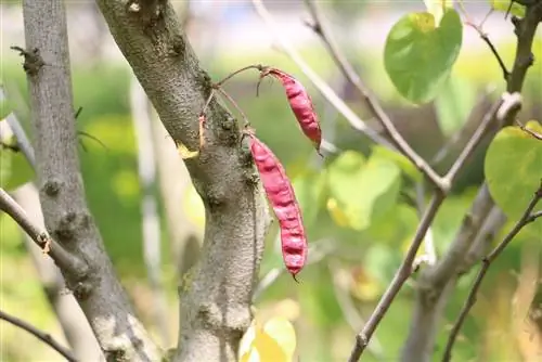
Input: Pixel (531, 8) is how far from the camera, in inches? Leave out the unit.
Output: 29.0
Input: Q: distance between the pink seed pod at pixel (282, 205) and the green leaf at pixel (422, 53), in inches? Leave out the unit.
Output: 6.6
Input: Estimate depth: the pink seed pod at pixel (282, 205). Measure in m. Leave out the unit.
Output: 0.706
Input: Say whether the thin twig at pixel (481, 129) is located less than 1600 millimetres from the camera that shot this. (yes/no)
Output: yes
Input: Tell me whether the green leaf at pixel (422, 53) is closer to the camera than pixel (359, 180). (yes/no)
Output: yes
